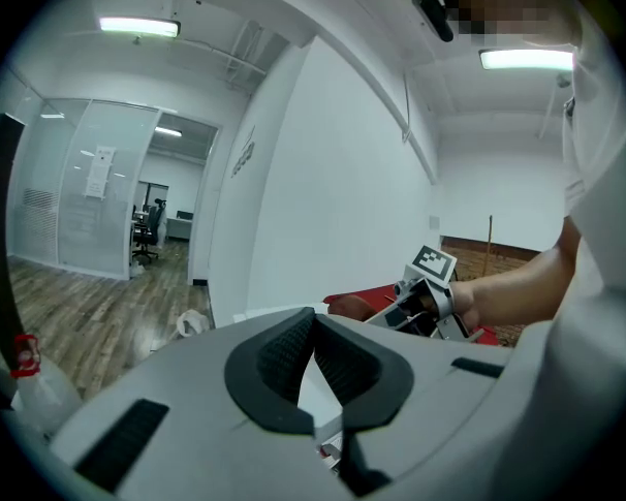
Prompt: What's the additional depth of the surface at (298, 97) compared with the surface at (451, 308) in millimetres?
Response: about 287 mm

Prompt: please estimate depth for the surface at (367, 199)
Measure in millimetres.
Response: about 832 mm

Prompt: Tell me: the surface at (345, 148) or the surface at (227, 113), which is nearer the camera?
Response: the surface at (345, 148)

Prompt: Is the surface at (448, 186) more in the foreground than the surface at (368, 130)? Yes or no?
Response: no

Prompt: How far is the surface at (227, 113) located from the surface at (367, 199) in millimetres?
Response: about 2455 mm

